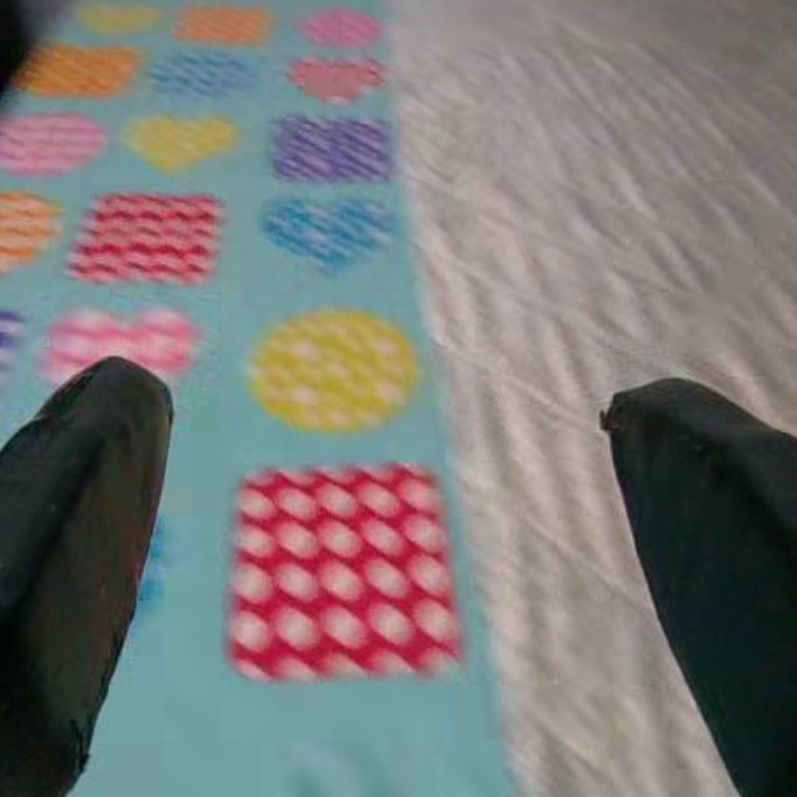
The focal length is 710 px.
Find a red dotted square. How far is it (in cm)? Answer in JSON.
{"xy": [342, 577], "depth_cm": 43.9}
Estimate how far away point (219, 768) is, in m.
0.362
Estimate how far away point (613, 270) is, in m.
0.656
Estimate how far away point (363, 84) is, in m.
0.909
